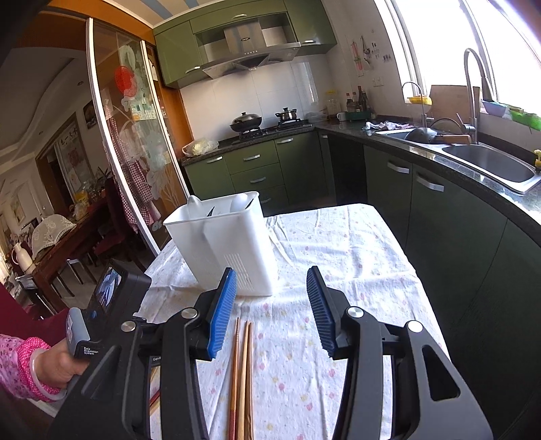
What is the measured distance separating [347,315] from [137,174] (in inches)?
56.58

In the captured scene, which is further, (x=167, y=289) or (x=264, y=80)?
(x=264, y=80)

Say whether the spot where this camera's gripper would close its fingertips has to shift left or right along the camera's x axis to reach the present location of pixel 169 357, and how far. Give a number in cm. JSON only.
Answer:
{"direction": "left", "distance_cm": 3.4}

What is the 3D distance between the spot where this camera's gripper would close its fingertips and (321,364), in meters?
0.165

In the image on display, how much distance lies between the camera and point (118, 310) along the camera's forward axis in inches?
5.78

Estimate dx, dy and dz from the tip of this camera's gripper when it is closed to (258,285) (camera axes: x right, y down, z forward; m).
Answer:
(-0.017, 0.059, 0.184)

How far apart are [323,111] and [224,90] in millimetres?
1158

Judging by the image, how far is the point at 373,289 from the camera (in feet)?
0.904

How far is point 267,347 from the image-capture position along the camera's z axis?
0.245 metres

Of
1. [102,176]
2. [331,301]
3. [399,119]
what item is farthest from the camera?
[102,176]

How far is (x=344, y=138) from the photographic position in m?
1.141

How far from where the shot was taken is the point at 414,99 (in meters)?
0.952

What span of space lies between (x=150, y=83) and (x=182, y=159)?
2.744 ft

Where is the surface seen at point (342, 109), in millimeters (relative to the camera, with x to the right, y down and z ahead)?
(836, -1300, 2010)

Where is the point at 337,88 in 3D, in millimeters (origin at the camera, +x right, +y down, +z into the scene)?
(783, -1536, 1919)

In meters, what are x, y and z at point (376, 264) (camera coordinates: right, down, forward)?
(0.186, 0.070, 0.319)

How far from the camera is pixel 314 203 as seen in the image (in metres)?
2.084

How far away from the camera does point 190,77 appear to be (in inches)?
64.07

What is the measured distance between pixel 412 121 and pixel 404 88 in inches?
10.10

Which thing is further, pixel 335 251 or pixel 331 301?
pixel 335 251

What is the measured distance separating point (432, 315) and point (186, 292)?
424 mm

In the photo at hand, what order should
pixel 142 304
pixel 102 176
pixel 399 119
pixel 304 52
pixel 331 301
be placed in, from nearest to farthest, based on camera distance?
pixel 331 301
pixel 142 304
pixel 399 119
pixel 304 52
pixel 102 176

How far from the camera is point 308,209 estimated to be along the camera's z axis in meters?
2.036

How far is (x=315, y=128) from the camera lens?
1.696 meters

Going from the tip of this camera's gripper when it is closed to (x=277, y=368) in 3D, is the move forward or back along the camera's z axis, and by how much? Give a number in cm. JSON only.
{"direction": "forward", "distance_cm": 8.5}

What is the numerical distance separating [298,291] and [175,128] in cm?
209.6

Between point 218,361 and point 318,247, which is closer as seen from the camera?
point 218,361
